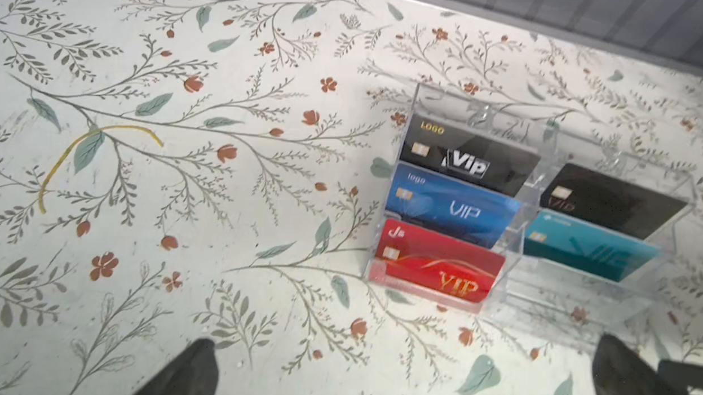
1. quick one: does the teal credit card at 566,241 move right or left to get to the red VIP card at 430,260?
Left
2. To get to the black VIP card at 453,151, does the teal credit card at 566,241 need to travel up or down in the frame?
Up
3. For the black VIP card at 453,151 to reach the red VIP card at 430,260, which vertical direction in the image does it need to move?
Down
